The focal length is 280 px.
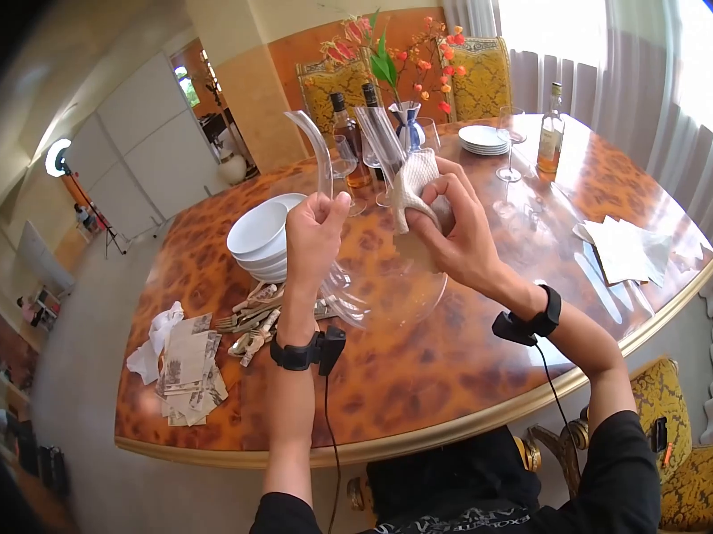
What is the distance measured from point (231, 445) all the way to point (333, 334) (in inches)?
13.37

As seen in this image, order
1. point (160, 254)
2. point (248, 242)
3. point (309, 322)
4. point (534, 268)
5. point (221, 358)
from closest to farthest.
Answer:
point (309, 322) → point (534, 268) → point (221, 358) → point (248, 242) → point (160, 254)

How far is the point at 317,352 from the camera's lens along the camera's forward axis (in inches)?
13.49

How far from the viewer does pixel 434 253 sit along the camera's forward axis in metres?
0.27

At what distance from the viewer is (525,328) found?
29.7 cm

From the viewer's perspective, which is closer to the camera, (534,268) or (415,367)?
(415,367)

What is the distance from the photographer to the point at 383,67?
558mm

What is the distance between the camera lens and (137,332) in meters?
0.69

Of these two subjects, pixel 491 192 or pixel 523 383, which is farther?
pixel 491 192

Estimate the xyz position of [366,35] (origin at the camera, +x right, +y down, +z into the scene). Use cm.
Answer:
(1.1, -57.0, 49.5)

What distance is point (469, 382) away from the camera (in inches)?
15.48

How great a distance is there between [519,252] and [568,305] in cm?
26.5

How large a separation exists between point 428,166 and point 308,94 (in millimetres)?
1551

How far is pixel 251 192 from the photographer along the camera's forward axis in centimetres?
101.0

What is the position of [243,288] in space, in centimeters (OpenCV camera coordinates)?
(-29.6, 5.6, 67.3)

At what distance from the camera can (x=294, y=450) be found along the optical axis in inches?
12.12

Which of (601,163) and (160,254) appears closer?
(601,163)

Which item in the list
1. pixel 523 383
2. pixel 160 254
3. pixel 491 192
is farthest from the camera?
pixel 160 254

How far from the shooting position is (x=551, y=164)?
0.64m

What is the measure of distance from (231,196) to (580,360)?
122.2 centimetres

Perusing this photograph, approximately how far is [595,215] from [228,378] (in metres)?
0.98

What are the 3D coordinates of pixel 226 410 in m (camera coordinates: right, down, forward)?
(-0.270, 0.290, 0.460)

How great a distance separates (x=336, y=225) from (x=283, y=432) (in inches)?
11.01
